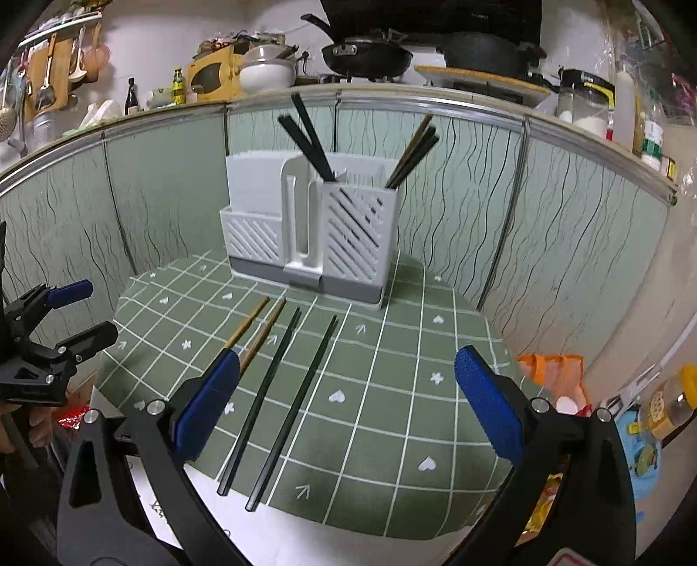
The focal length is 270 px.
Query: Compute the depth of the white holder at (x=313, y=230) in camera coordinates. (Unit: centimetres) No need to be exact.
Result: 32 cm
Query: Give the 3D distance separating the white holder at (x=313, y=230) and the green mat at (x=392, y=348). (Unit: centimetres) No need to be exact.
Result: 17 cm
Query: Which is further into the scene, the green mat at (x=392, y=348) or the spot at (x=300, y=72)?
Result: the spot at (x=300, y=72)
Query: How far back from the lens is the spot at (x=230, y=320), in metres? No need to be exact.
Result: 0.32 m
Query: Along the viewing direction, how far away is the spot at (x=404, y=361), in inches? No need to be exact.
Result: 11 in
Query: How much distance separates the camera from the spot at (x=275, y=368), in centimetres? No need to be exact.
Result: 27 cm
